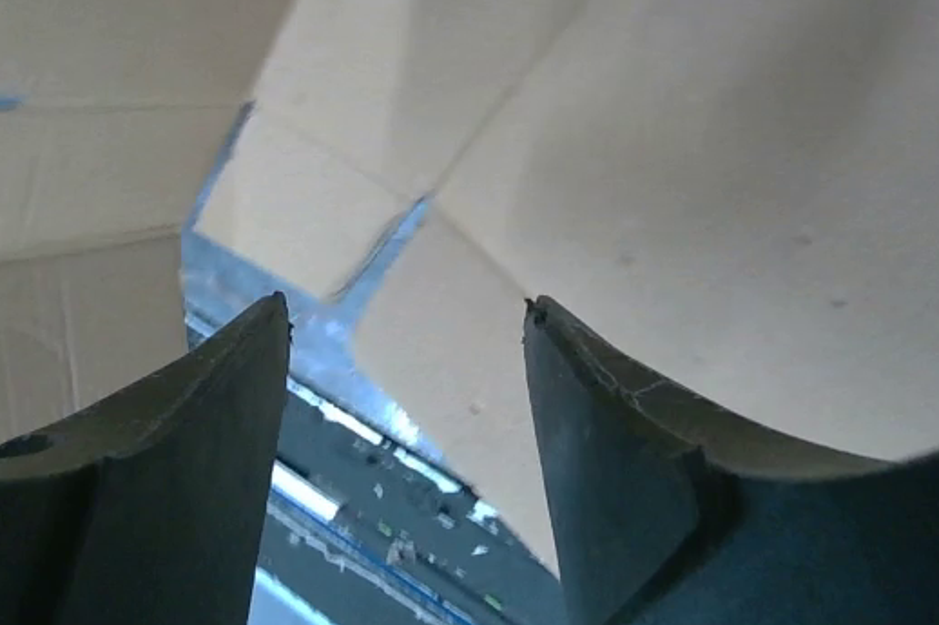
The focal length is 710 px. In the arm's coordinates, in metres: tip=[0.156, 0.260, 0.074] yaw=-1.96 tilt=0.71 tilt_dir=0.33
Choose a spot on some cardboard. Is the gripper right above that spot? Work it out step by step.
Cardboard: at (664, 40)
Spot straight below the gripper: (519, 220)
Gap right in the picture ≈ 0.034 m
Gap up in the picture ≈ 0.052 m
Picture right, in the arm's axes = (cos(yaw), sin(yaw)) = (cos(-1.96), sin(-1.96)) = (-0.379, -0.925)
Picture up, in the arm's axes = (-sin(yaw), cos(yaw)) = (0.925, -0.379)
Move = gap right × picture right + gap up × picture up = 0.034 × (-0.379, -0.925) + 0.052 × (0.925, -0.379) = (0.035, -0.051) m
Target = tip + move = (0.156, 0.260) + (0.035, -0.051) = (0.191, 0.209) m
Distance to move = √(0.035² + (-0.051)²) = 0.062 m
Lined up (within 0.02 m)? 0.062 ≥ 0.02, so no
